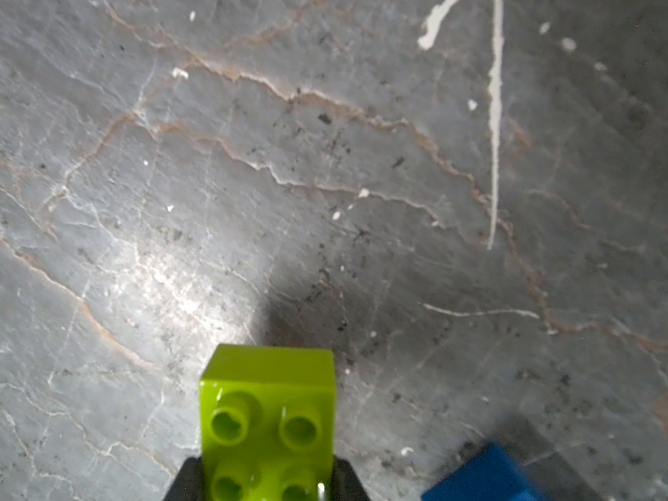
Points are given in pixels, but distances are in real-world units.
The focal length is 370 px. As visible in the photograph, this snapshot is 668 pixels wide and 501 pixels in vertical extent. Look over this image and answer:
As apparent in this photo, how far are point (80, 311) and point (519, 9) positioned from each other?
15.3 centimetres

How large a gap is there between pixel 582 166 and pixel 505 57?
34 mm

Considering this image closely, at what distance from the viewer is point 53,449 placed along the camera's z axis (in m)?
0.12

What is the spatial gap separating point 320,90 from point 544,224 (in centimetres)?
7.2

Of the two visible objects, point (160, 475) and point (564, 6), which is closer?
point (564, 6)

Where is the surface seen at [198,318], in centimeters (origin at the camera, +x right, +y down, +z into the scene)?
(-4.5, 2.1, 11.6)

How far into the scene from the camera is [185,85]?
102 mm

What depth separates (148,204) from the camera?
0.11 metres

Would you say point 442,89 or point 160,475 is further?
point 160,475

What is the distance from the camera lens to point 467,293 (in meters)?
0.12

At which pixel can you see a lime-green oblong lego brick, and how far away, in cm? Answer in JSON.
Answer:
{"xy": [267, 420], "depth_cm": 8.1}

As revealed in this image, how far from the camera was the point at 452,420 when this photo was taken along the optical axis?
12.5 cm

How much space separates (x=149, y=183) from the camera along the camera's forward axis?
0.11m

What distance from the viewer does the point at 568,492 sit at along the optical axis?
131 millimetres

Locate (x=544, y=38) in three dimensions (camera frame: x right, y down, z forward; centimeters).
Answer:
(5.1, -4.9, 10.5)

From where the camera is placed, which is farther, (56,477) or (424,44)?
(56,477)

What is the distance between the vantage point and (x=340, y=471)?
0.280 feet

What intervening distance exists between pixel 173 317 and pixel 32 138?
6.9cm
